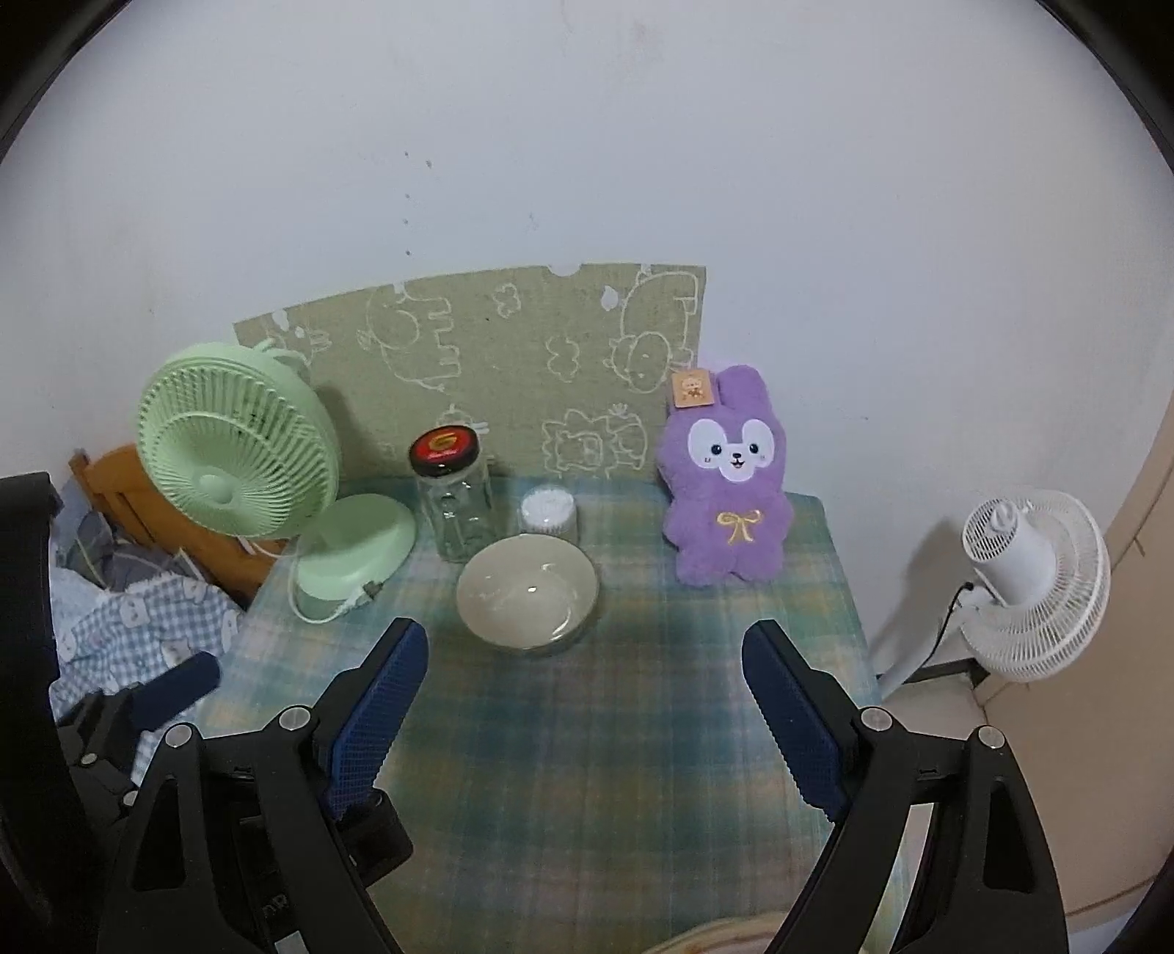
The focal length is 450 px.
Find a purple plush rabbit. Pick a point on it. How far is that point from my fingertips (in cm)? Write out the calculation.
Where the fingertips would meet: at (587, 627), depth ≈ 12.9 cm
Purple plush rabbit: at (723, 455), depth ≈ 41.2 cm
Ahead = object depth - fingertip depth = 41.2 - 12.9 = 28.3 cm
Right of the fingertips ≈ 13.1 cm
Down from the fingertips ≈ -8.1 cm
Straight-line distance = sqrt(ahead^2 + right^2 + down^2) = sqrt(28.3^2 + 13.1^2 + (-8.1)^2) = 32.2 cm
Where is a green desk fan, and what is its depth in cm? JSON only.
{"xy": [238, 442], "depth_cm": 26.4}
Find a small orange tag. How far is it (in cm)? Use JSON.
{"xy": [690, 385], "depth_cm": 43.5}
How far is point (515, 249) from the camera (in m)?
0.39
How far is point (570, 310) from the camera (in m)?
0.43
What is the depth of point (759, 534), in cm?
41.3
